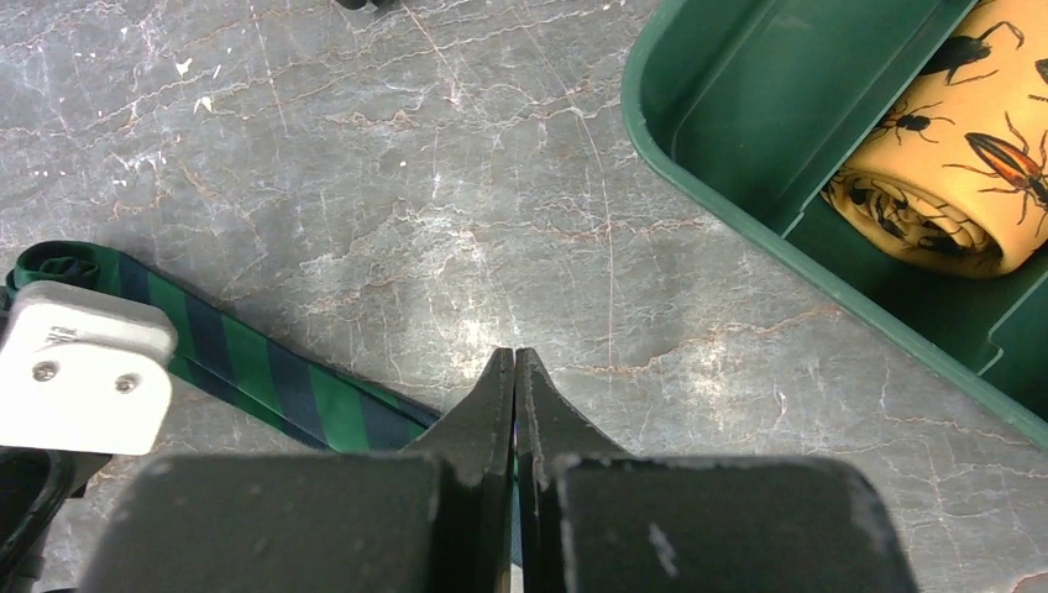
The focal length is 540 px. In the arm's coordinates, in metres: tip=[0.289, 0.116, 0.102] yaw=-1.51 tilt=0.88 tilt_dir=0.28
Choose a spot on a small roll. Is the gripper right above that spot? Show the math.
Small roll: at (937, 188)
Where the gripper would land: (572, 328)
Gap right in the picture ≈ 0.107 m
Gap up in the picture ≈ 0.045 m
Picture right, in the arm's axes = (cos(yaw), sin(yaw)) = (cos(-1.51), sin(-1.51)) = (0.061, -0.998)
Picture up, in the arm's axes = (-sin(yaw), cos(yaw)) = (0.998, 0.061)
Move = gap right * picture right + gap up * picture up = 0.107 * (0.061, -0.998) + 0.045 * (0.998, 0.061) = (0.051, -0.104) m
Target = tip + move = (0.289, 0.116) + (0.051, -0.104) = (0.340, 0.012) m
Length of the move = sqrt(0.051^2 + (-0.104)^2) = 0.116 m
Lined up (within 0.02 m)? 0.116 >= 0.02, so no
